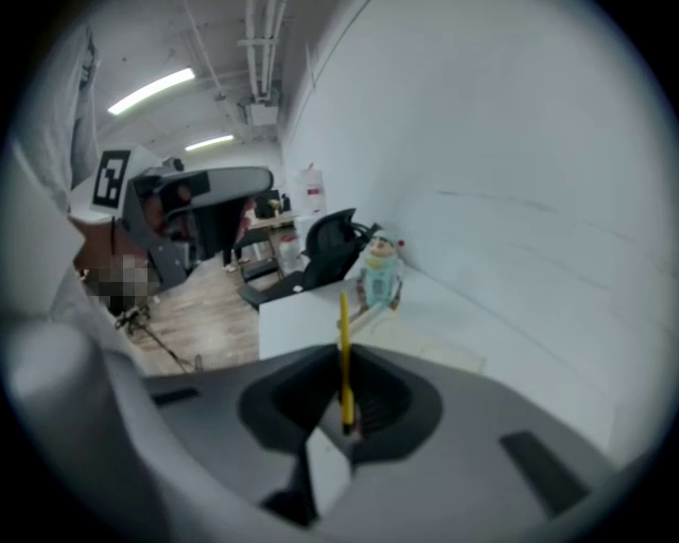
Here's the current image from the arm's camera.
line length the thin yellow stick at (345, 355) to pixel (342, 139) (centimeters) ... 120.4
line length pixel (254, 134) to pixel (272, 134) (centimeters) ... 56.2
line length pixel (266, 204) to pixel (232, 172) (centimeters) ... 284.6
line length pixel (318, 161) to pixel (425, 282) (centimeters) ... 150.1
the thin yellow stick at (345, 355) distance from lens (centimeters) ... 10.1
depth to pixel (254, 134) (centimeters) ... 326.2
